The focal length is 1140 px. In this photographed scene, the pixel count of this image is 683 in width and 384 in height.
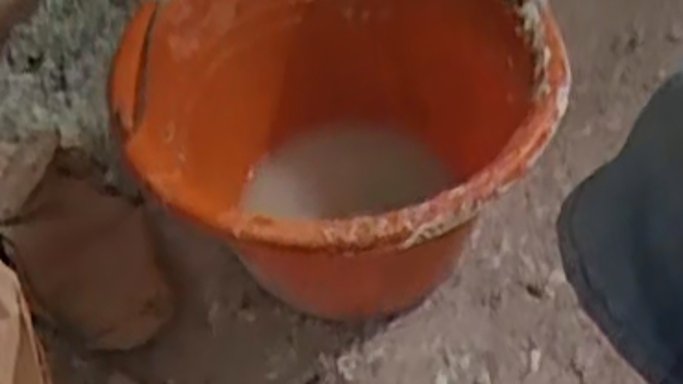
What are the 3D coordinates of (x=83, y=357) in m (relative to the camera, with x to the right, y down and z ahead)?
(-0.161, 0.103, 0.708)

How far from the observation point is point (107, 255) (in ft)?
2.437

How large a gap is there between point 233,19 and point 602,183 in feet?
1.234

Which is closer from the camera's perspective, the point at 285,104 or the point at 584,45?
the point at 285,104

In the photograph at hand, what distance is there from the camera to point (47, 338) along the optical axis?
705 mm

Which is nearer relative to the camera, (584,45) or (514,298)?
(514,298)

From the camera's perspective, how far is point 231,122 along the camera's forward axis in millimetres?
754

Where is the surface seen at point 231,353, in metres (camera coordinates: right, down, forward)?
(-0.071, 0.104, 0.731)

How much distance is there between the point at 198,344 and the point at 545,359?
222 mm

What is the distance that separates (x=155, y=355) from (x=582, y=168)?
12.51 inches

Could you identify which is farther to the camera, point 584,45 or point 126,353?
point 584,45

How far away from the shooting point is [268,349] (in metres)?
0.730

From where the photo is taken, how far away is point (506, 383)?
70.6 cm

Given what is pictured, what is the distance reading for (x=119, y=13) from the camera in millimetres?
904

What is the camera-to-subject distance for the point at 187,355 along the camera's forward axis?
729 mm

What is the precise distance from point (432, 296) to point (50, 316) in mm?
243

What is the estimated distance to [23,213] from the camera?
73.3 cm

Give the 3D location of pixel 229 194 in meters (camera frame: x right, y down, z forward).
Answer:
(-0.075, 0.002, 0.766)

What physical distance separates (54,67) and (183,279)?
236mm

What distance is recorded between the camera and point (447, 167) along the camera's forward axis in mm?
870

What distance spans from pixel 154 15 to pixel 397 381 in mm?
268
